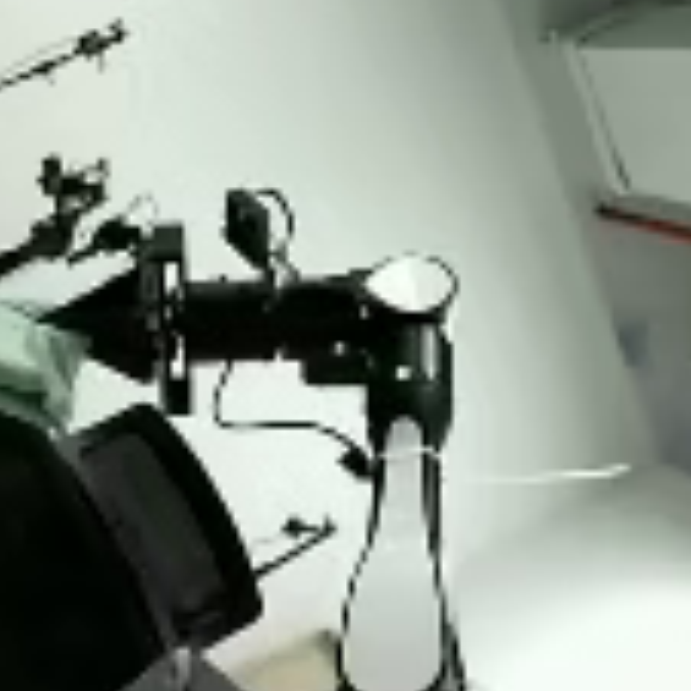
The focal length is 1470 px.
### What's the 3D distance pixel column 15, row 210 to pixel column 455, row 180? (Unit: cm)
148.9

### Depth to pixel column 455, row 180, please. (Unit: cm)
506.0

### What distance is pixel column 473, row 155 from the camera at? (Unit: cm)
506.5

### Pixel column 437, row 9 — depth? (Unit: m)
4.881

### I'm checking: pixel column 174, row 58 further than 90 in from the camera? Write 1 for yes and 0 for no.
1

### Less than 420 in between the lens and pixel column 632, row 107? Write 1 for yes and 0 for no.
1

